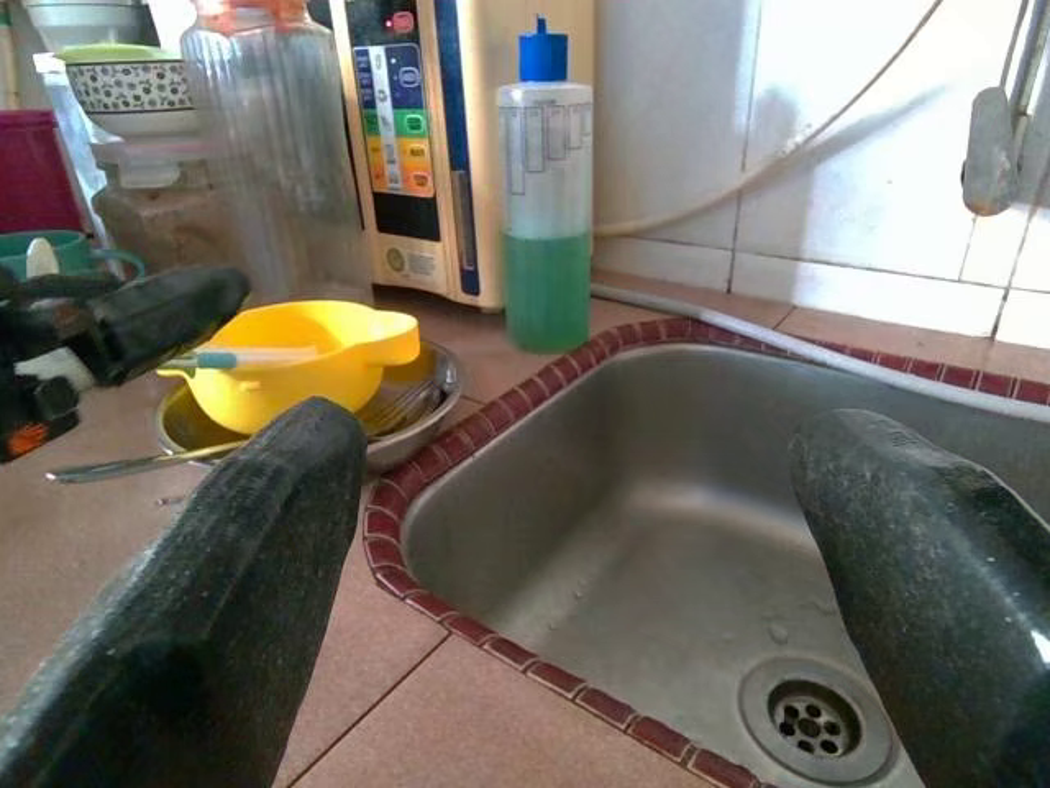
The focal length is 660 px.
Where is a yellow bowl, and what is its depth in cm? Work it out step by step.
Location: (330, 376)
Endpoints: (189, 385), (418, 332)
Span in the image = √((418 - 189)² + (385 - 332)²) = 235 px
True span ≈ 11.6 cm
Depth = focal length × true span / span in the image = 660 × 11.6 / 235 = 32.6 cm
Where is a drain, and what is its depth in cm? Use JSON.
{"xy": [811, 714], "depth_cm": 38.3}
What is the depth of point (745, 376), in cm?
46.3
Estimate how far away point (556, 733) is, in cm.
19.8
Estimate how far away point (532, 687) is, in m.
0.212
